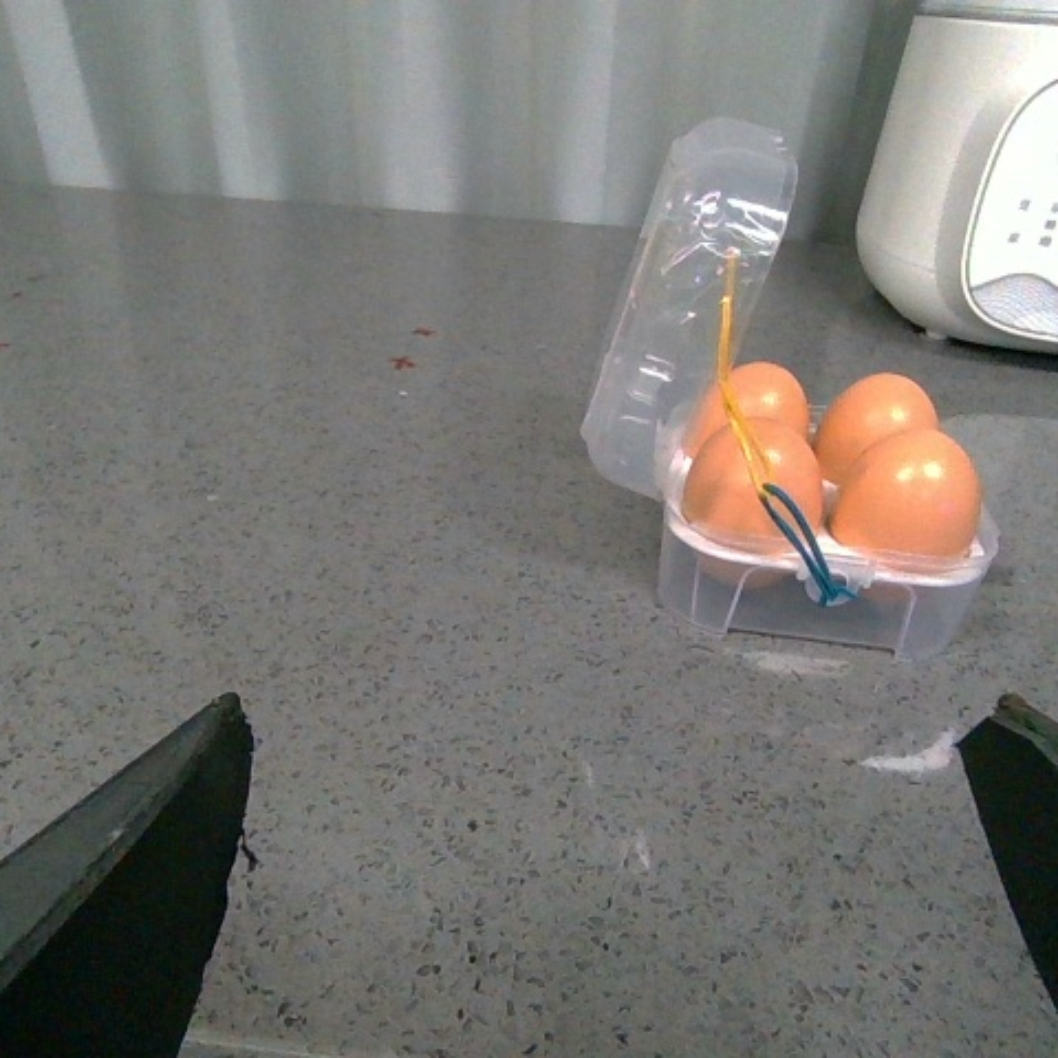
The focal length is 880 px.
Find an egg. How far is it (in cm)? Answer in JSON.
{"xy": [911, 494], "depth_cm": 25.1}
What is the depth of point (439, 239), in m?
0.684
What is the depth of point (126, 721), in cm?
23.3
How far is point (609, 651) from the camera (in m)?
0.267
